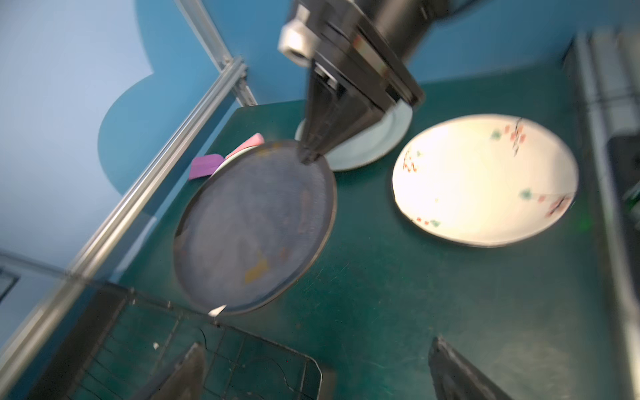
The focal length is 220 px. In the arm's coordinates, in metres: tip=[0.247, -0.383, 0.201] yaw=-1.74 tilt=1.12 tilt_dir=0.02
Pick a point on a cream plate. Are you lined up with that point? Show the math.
Cream plate: at (485, 181)
Going straight down, the gripper lands at: (377, 376)
Offset right in the image ≈ 0.177 m
Offset up in the image ≈ 0.199 m
Image right, in the arm's axes = (cos(yaw), sin(yaw)) = (cos(-1.74), sin(-1.74)) = (-0.168, -0.986)
Image up, in the arm's axes = (-sin(yaw), cos(yaw)) = (0.986, -0.168)
Move = offset right × image right + offset up × image up = 0.177 × (-0.168, -0.986) + 0.199 × (0.986, -0.168) = (0.166, -0.208) m
New position = tip + move = (0.247, -0.383) + (0.166, -0.208) = (0.413, -0.591) m
Distance to move = √(0.166² + (-0.208)²) = 0.266 m
Lined up (within 0.02 m)? 0.266 ≥ 0.02, so no
